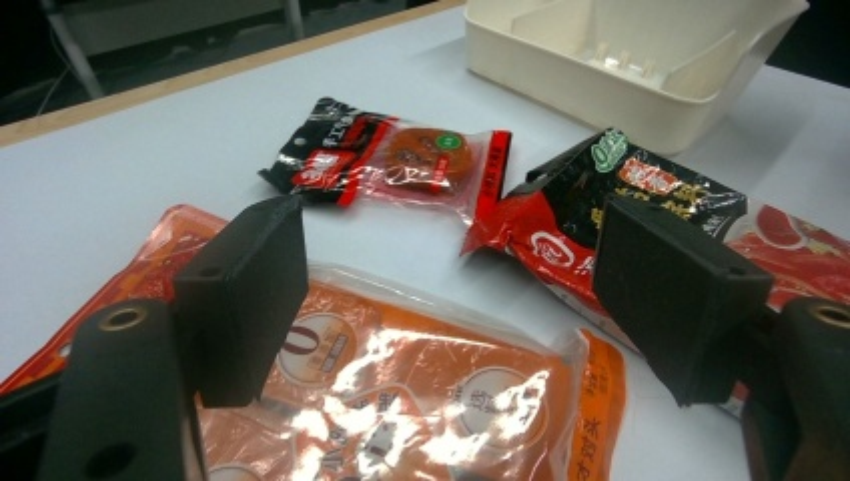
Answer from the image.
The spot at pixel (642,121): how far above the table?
1 in
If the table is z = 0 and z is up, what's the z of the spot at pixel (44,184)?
0 in
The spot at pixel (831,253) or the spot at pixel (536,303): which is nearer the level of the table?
the spot at pixel (536,303)
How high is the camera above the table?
7 in
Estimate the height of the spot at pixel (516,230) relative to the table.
1 in
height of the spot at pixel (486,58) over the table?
1 in
